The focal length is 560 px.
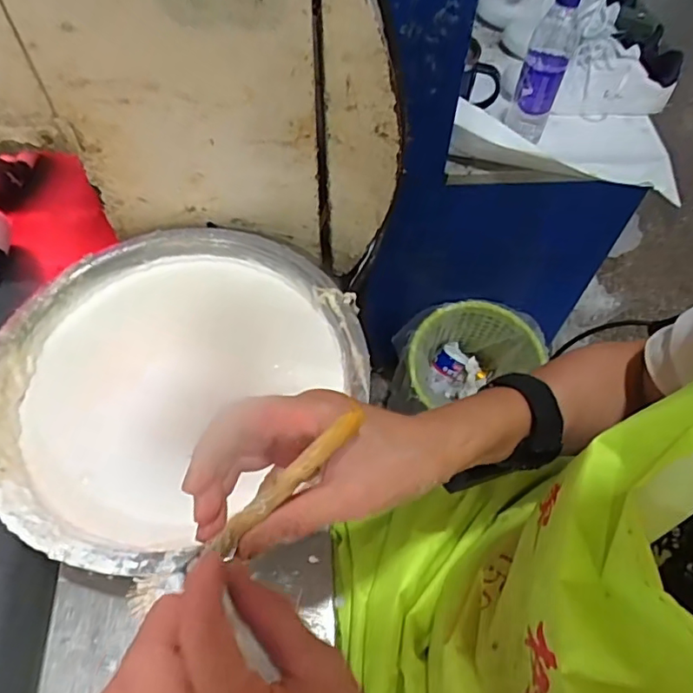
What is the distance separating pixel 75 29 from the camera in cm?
41.8

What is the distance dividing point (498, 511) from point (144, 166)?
1.494ft

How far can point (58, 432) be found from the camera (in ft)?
1.635

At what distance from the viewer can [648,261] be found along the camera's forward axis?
1.471 m

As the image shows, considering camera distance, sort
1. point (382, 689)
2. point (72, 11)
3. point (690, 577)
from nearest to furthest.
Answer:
point (690, 577) < point (72, 11) < point (382, 689)

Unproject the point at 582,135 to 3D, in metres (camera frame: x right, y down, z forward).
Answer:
(0.365, -0.326, 0.851)

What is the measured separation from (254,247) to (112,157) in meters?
0.153

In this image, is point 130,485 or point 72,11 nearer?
point 72,11

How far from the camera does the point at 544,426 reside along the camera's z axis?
34.4 centimetres

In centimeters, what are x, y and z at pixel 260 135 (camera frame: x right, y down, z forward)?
(-7.9, -19.3, 50.9)

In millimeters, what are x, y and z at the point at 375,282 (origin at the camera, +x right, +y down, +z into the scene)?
(57, -124, 1082)

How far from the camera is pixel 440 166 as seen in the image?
0.846 m

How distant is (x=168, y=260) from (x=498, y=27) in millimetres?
765

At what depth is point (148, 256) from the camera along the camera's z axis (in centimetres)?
58.4

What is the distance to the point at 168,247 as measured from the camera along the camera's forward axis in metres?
0.584

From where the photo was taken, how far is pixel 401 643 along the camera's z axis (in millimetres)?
468

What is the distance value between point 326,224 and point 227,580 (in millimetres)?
443

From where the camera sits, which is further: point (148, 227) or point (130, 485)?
point (148, 227)

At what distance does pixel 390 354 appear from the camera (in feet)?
4.114

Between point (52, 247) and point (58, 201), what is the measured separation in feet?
0.215

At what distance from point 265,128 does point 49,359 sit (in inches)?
11.66

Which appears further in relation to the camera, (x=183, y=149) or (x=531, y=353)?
(x=531, y=353)

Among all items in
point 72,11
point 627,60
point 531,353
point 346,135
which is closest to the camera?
point 72,11
